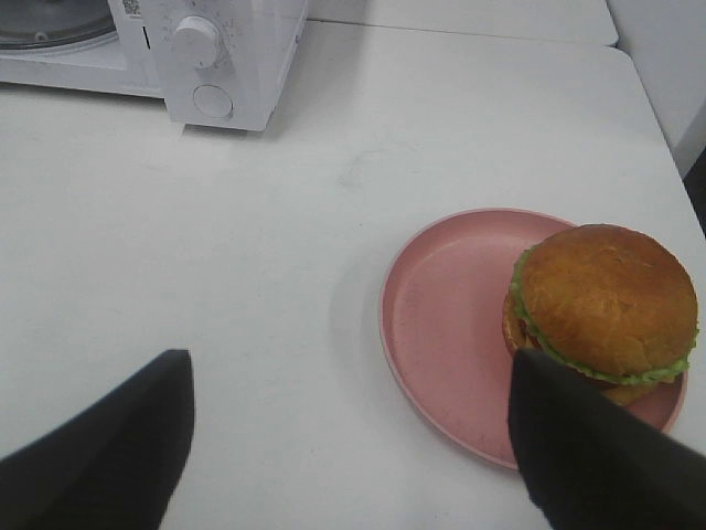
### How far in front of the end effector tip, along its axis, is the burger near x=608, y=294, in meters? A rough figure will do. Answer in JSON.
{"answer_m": 0.17}

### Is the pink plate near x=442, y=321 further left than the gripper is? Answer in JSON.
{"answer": false}

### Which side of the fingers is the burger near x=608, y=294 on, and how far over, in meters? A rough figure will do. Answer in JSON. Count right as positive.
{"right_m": 0.14}

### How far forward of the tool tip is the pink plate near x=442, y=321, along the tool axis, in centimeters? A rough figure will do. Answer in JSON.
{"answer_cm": 25}

